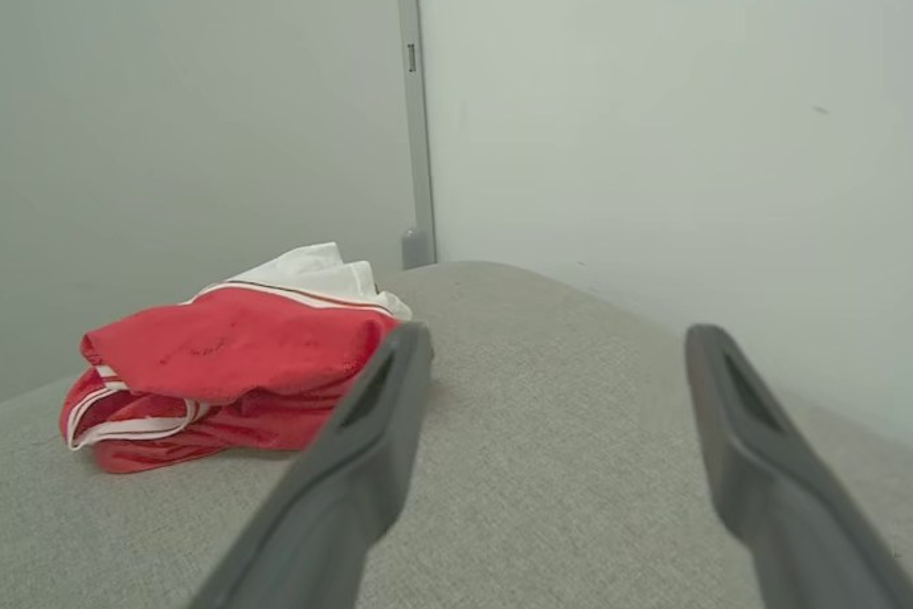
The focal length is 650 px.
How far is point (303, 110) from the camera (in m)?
0.836
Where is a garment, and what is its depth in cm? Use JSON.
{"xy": [218, 362], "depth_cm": 33.2}
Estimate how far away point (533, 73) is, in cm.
77.0
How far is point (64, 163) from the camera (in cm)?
68.1
